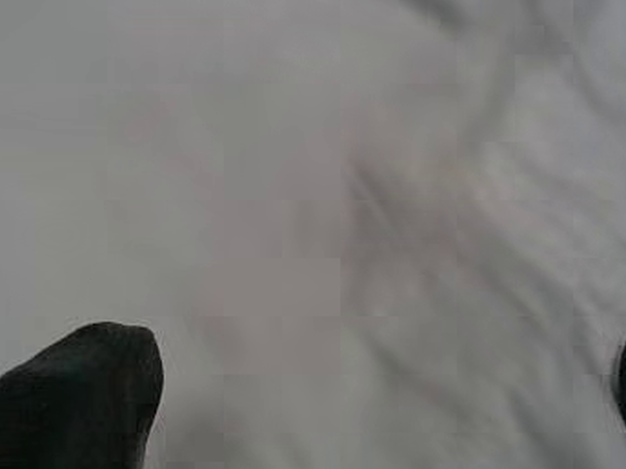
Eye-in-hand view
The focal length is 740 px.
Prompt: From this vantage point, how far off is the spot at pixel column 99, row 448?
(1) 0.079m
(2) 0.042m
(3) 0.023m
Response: 1

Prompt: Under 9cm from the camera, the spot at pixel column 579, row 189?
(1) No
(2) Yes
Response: 1

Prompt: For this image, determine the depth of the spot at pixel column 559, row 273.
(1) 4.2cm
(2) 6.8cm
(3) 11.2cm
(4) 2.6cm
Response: 3

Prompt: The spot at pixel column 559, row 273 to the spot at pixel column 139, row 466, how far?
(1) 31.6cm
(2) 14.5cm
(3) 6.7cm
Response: 3

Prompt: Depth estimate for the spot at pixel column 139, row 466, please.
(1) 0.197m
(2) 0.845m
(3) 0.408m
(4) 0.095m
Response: 4

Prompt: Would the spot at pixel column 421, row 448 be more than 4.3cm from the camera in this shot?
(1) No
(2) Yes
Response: 2

